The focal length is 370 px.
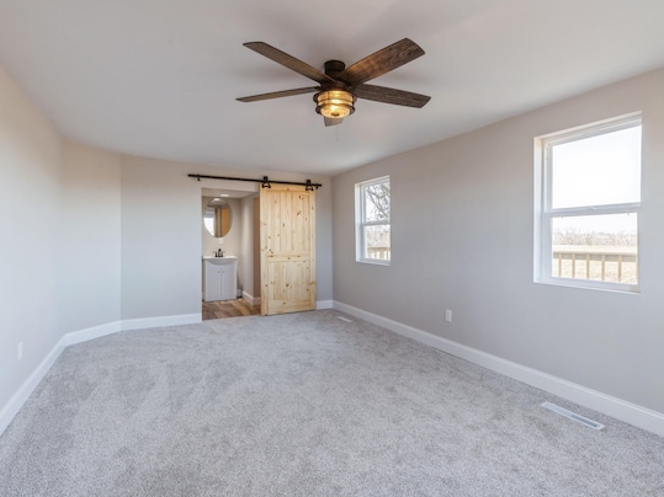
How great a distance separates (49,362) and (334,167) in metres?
4.05

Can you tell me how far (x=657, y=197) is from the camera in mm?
2254

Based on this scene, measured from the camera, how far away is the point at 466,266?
145 inches

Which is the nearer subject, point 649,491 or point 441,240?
point 649,491

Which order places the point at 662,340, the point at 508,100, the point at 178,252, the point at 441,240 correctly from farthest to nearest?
1. the point at 178,252
2. the point at 441,240
3. the point at 508,100
4. the point at 662,340

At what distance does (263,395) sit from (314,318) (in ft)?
9.02

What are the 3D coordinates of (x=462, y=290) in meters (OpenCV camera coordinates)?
(1.36, 0.44, 3.74)

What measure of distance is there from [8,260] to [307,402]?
228 centimetres

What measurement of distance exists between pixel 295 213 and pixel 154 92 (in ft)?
11.3

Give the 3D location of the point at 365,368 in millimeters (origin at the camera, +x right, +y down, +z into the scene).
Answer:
(323, 1137, 3478)

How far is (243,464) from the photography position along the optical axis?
2069 mm

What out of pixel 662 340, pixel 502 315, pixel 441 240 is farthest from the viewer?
pixel 441 240

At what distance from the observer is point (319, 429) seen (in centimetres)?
241

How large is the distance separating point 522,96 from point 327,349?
3057 millimetres

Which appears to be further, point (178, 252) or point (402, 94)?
point (178, 252)

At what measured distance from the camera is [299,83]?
2.59m

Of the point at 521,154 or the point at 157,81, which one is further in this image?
the point at 521,154

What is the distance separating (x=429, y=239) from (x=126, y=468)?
3.35 meters

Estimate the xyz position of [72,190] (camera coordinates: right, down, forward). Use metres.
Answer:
(-2.99, -0.68, 4.42)

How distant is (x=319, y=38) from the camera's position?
200 cm

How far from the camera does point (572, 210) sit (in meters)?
2.81

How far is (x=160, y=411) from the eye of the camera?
8.93 feet

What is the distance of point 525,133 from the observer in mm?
3077
